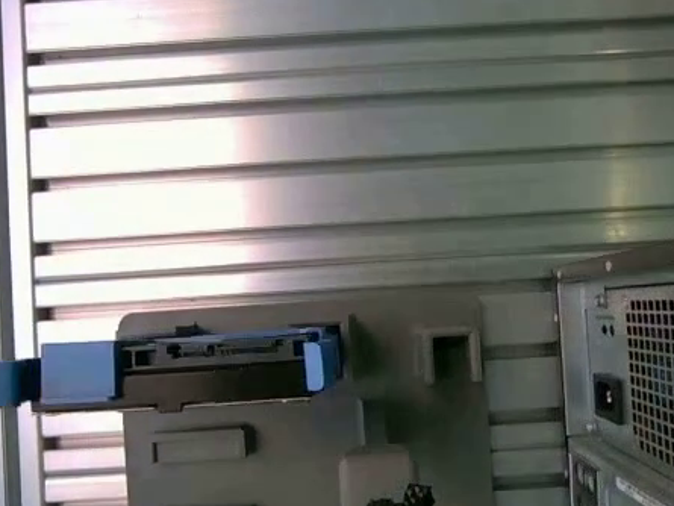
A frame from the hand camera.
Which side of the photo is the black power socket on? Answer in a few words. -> The right side
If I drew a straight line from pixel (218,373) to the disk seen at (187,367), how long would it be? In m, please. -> 0.012 m.
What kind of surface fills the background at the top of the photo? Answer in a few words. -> Ridged silver metal
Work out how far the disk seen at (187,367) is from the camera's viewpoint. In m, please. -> 0.213 m.
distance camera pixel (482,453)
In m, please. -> 0.348 m.
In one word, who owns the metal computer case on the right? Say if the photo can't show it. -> Unknown
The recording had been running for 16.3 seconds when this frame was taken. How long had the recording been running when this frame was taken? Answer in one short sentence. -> It had been running for 16.3 seconds.
